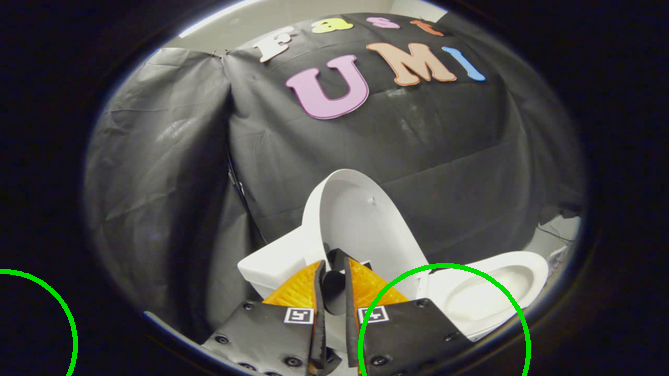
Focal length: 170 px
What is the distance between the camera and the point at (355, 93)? 0.517m
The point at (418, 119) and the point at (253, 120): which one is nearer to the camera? the point at (418, 119)
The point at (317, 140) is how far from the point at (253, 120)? 0.311m
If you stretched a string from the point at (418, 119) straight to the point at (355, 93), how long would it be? 0.251m
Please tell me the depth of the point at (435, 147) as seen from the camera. 0.525m
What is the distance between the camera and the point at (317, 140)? 0.580m
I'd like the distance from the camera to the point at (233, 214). 0.539m
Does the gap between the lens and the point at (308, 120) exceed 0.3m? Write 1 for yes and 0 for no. 1
